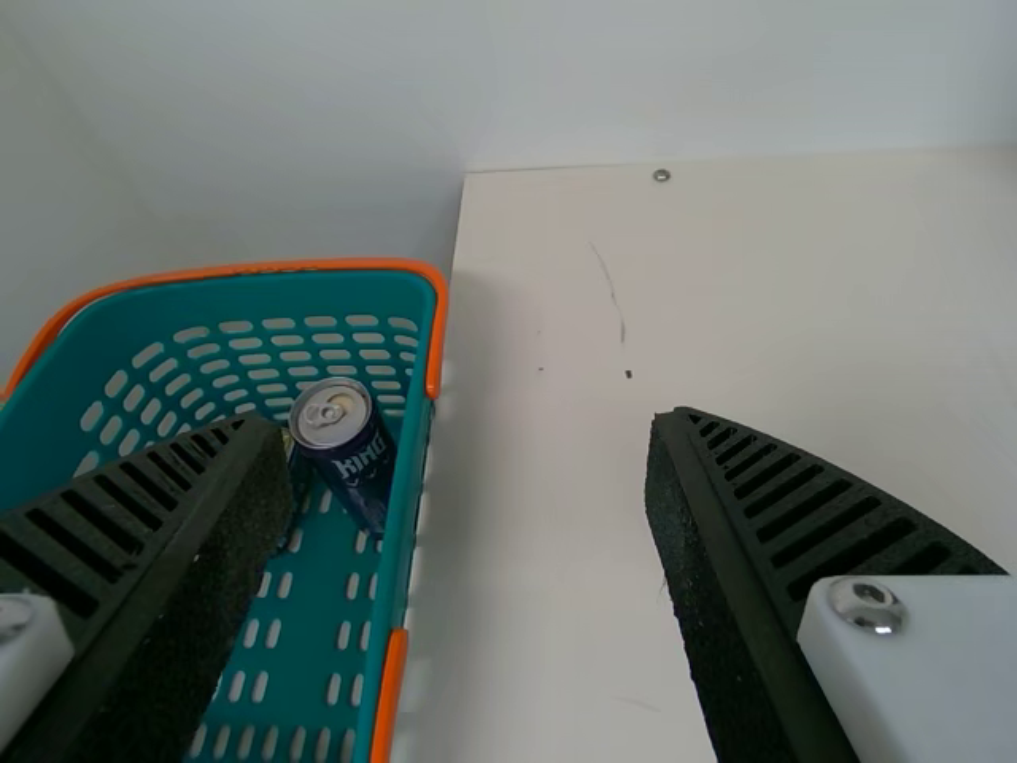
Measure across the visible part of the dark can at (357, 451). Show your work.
Real size ≈ 5.3 cm
Opposite edges: (324, 479), (385, 428)
Apparent size = √((385 − 324)² + (479 − 428)²) = 80 px
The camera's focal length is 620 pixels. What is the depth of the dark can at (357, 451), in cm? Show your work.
Distance from the camera = focal length × real size / apparent size = 620 × 5.3 / 80 = 41.1 cm
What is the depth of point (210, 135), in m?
0.54
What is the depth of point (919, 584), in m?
0.07
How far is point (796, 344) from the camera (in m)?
0.41
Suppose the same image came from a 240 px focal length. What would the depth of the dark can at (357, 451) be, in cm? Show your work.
Distance from the camera = focal length × real size / apparent size = 240 × 5.3 / 80 = 15.9 cm
